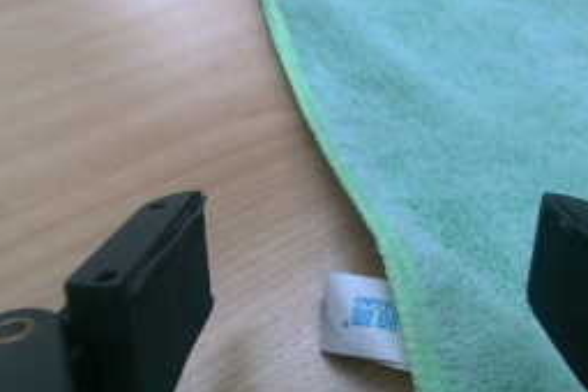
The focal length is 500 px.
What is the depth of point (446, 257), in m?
0.14
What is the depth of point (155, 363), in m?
0.08
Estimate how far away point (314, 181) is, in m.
0.16
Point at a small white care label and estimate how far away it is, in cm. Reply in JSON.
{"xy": [360, 319], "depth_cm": 13.1}
